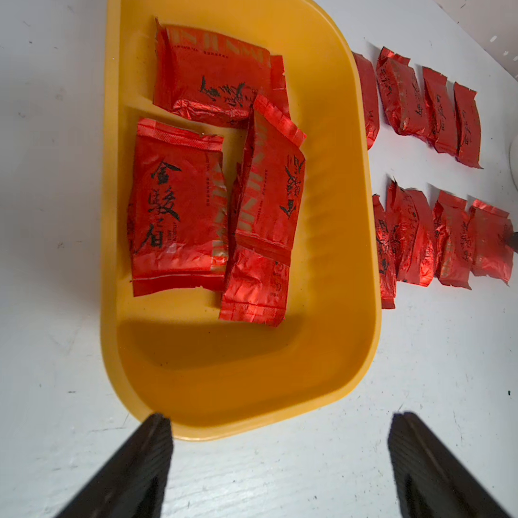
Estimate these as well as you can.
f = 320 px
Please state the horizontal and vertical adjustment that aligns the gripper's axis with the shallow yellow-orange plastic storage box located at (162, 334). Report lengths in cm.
7 to the left / 5 down
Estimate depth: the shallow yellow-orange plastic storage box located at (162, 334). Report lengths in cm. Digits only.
20
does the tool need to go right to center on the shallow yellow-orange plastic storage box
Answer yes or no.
No
